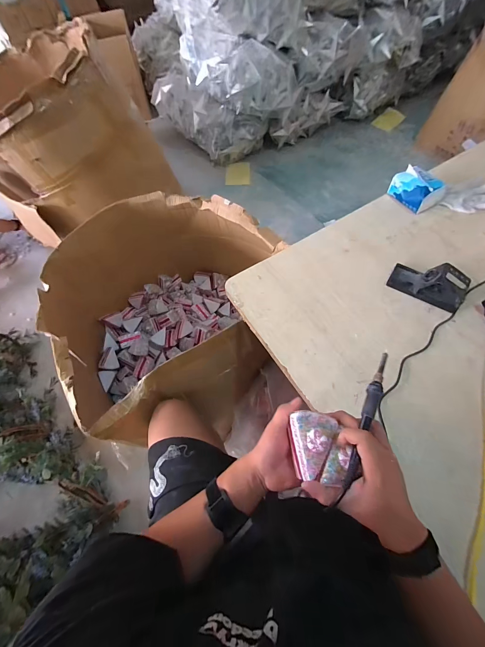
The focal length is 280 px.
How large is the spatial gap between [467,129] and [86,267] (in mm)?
2405

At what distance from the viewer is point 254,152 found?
2.246 metres

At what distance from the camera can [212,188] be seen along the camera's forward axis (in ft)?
7.492

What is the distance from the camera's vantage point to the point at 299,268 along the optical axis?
758 mm

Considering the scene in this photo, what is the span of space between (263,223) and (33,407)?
5.166ft

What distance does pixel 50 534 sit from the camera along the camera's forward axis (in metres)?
0.929

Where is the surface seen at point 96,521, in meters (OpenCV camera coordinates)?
(-0.527, 0.714, 1.000)

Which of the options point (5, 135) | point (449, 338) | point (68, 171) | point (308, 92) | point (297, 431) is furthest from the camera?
point (308, 92)

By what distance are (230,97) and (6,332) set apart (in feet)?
6.353

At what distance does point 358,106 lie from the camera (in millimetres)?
2202

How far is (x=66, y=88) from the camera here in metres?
1.037

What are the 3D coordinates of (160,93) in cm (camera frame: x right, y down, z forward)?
(-65.1, -181.8, 218.9)

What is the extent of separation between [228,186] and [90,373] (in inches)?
68.73

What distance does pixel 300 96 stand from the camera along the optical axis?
1.971m

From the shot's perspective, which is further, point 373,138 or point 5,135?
point 373,138

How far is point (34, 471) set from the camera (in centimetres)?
103.7

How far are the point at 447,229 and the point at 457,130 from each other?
166.5 cm

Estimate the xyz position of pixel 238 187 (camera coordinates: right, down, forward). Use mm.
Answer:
(-33, -1024, 2080)

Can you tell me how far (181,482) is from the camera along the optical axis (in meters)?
0.550

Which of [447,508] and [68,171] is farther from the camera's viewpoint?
[68,171]

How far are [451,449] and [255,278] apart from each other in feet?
1.825

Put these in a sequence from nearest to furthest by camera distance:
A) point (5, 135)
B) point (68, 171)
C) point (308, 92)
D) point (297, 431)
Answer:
point (297, 431) → point (5, 135) → point (68, 171) → point (308, 92)

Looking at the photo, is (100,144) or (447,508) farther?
(100,144)
